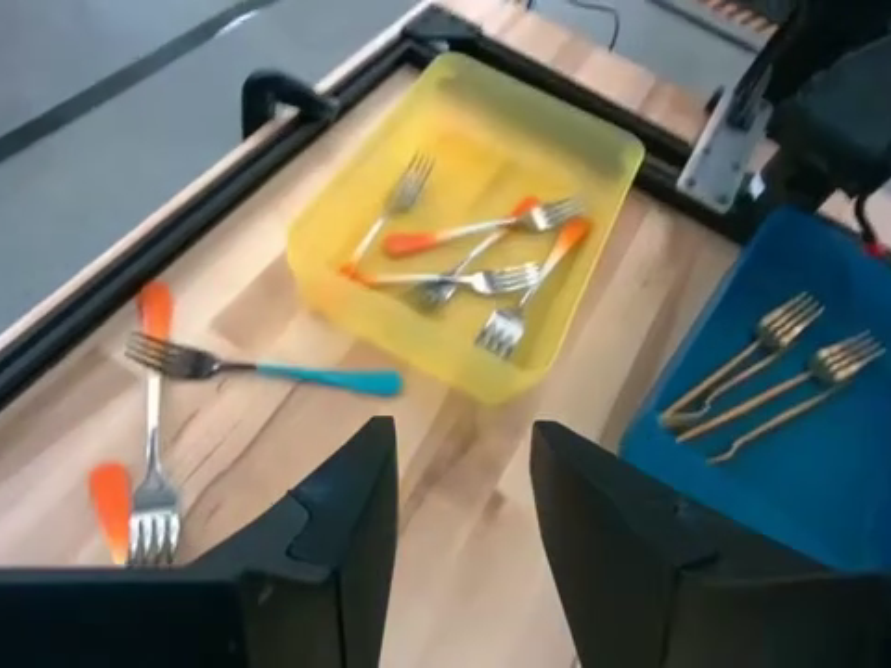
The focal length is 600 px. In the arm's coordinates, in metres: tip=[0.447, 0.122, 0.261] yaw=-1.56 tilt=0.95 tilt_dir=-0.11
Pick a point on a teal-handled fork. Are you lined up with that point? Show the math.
Teal-handled fork: at (268, 373)
Where the gripper would land if it went straight down: (347, 642)
Error right in the image ≈ -0.063 m
Error up in the image ≈ 0.158 m
Image right, in the arm's axes = (cos(yaw), sin(yaw)) = (cos(-1.56), sin(-1.56)) = (0.011, -1.000)
Image up, in the arm's axes = (-sin(yaw), cos(yaw)) = (1.000, 0.011)
Move = error right * image right + error up * image up = -0.063 * (0.011, -1.000) + 0.158 * (1.000, 0.011) = (0.157, 0.065) m
Goal = tip + move = (0.447, 0.122) + (0.157, 0.065) = (0.604, 0.187) m
Distance to move = sqrt(0.157^2 + 0.065^2) = 0.170 m
Lined up (within 0.02 m)? 0.170 >= 0.02, so no
